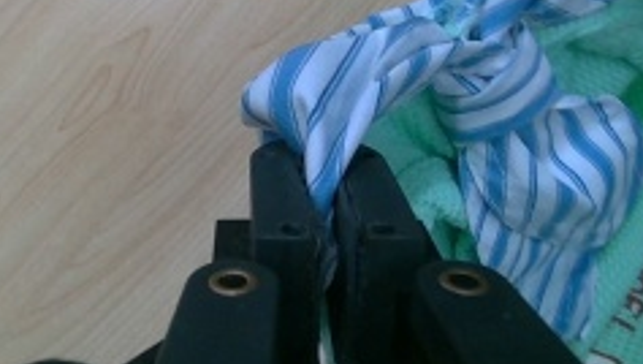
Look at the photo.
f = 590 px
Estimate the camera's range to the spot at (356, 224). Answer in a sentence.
Looking through the camera, the spot at (356, 224) is about 0.081 metres away.
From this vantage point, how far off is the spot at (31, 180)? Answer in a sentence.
Along the camera's viewing axis, the spot at (31, 180) is 0.235 metres out.
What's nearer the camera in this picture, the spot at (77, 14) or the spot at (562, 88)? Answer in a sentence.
Weighing the spot at (77, 14) against the spot at (562, 88) for camera distance, the nearer is the spot at (562, 88).
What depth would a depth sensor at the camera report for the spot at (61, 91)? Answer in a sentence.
The spot at (61, 91) has a depth from the camera of 0.251 metres.
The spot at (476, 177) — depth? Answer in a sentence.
Seen from the camera, the spot at (476, 177) lies at a depth of 0.125 metres.
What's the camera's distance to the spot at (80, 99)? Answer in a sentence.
The camera sees the spot at (80, 99) at a depth of 0.248 metres.
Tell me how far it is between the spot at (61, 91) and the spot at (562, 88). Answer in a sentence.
The spot at (61, 91) and the spot at (562, 88) are 0.206 metres apart.
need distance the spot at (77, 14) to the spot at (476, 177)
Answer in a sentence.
The spot at (77, 14) and the spot at (476, 177) are 0.219 metres apart.
